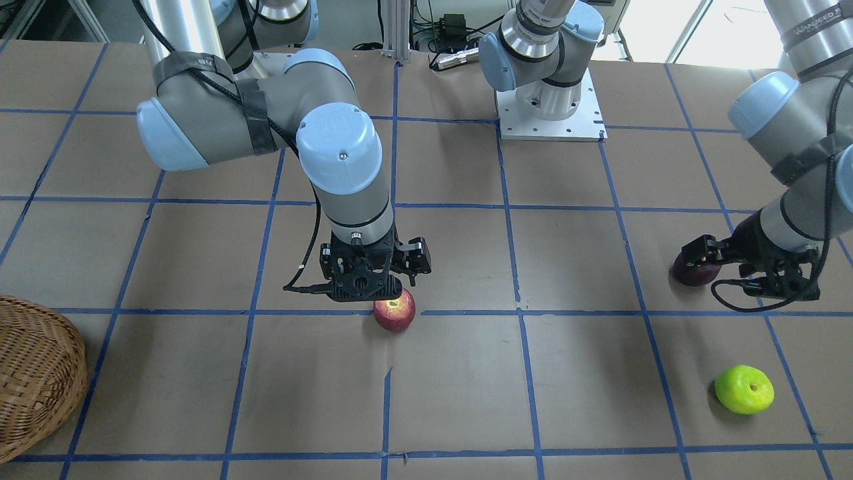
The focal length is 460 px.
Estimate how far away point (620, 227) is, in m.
0.97
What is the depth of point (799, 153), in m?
0.52
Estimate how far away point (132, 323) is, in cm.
82.2
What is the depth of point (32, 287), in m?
0.84
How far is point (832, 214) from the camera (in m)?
0.51
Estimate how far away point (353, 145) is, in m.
0.42
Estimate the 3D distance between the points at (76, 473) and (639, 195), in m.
1.13
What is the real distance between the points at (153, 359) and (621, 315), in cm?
83.7
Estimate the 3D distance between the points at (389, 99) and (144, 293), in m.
0.66
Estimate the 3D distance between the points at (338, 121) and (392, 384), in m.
0.50
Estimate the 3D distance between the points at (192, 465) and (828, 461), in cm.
102.0
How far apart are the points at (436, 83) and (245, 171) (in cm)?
50.1
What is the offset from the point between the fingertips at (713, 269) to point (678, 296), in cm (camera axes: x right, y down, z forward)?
1.5, 6.0, 13.6
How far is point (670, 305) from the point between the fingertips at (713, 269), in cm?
15.2
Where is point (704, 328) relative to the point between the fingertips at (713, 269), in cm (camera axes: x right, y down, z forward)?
4.7, 11.6, 10.3
